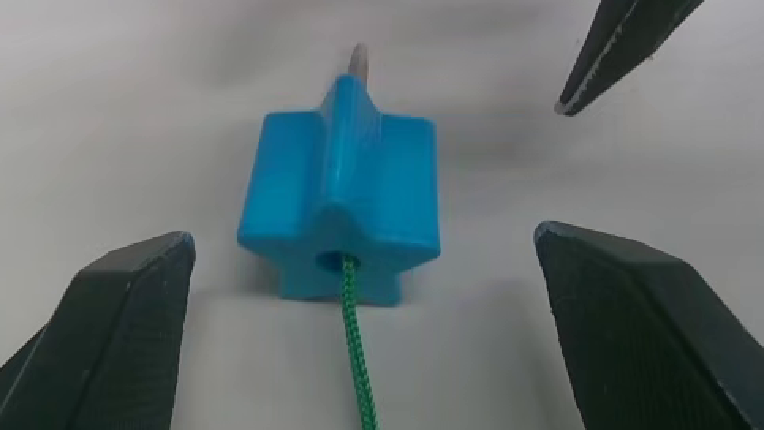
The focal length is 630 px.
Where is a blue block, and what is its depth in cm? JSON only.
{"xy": [342, 192], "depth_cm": 9.5}
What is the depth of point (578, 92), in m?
0.112
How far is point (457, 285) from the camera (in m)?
0.115
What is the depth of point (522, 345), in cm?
10.6
